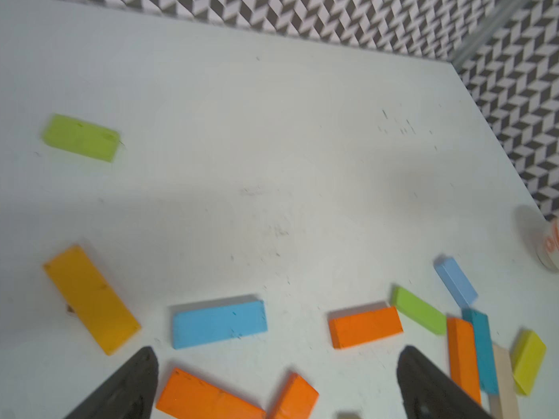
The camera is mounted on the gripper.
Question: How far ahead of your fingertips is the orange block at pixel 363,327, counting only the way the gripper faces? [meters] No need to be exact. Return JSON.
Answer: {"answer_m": 0.15}

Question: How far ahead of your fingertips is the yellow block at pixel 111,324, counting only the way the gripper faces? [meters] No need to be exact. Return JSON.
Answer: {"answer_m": 0.10}

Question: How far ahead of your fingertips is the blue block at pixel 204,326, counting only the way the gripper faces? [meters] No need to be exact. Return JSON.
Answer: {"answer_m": 0.11}

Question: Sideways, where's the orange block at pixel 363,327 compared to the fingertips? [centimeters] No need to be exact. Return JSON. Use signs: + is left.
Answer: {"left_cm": -11}

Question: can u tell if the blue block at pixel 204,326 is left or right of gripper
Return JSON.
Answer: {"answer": "left"}

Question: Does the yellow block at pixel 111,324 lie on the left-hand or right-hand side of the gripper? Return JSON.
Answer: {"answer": "left"}

